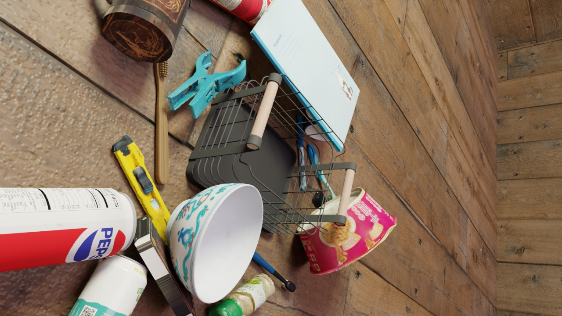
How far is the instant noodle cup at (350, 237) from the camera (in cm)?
70.9
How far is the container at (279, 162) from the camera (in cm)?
60.1
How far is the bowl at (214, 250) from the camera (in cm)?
48.8
